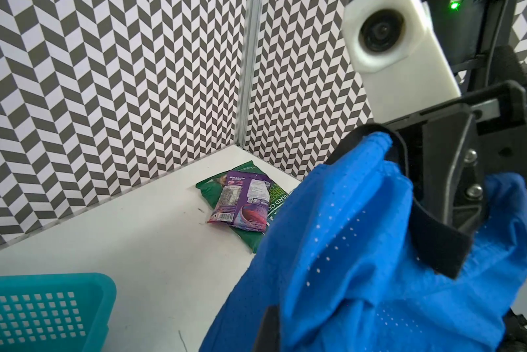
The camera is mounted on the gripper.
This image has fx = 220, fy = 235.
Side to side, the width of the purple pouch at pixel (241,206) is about 12 cm.
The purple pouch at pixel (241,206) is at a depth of 51 cm.
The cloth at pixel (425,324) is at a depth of 9 cm.
